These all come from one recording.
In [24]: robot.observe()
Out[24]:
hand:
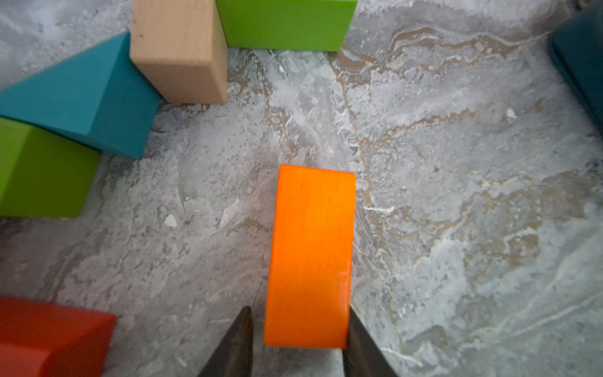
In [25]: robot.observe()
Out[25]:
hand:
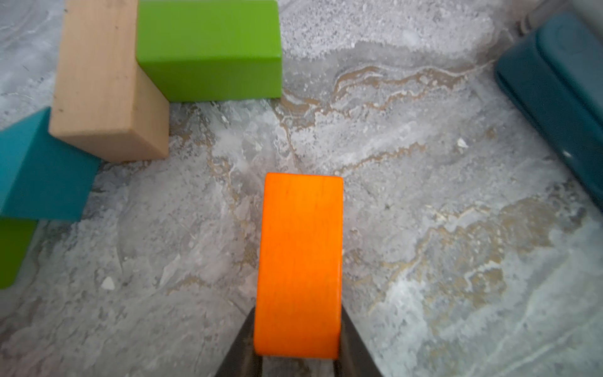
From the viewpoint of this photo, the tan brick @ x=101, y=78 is 3.2 inches away.
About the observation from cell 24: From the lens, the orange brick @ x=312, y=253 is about 3.1 inches away.
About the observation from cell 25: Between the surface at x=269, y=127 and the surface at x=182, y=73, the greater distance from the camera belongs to the surface at x=269, y=127.
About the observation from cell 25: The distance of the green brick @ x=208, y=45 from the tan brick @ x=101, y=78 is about 1.7 inches.
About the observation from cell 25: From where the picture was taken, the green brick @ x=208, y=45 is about 3.4 inches away.
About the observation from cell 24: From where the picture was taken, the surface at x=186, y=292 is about 3.8 inches away.
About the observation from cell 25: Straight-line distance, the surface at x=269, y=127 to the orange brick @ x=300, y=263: 2.8 inches.
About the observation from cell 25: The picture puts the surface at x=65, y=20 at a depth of 3.3 inches.
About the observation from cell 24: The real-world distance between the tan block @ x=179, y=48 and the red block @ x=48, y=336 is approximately 4.1 inches.
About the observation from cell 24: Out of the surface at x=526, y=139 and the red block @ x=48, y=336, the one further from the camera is the surface at x=526, y=139.
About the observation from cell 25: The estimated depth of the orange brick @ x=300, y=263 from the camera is 3.0 inches.
